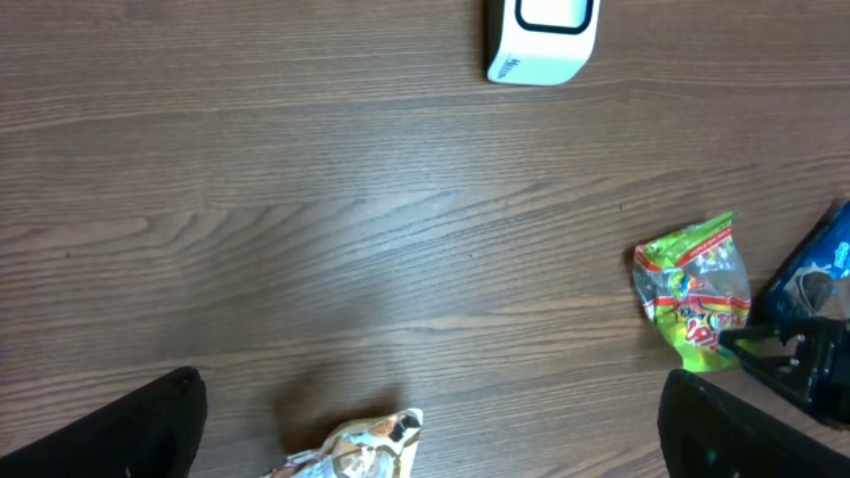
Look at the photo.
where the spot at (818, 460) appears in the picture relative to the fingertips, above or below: below
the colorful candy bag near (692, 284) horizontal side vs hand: right
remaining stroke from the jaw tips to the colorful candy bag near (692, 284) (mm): 310
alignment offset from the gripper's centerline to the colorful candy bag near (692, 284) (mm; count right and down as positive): (276, 165)
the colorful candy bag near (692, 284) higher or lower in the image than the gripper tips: higher
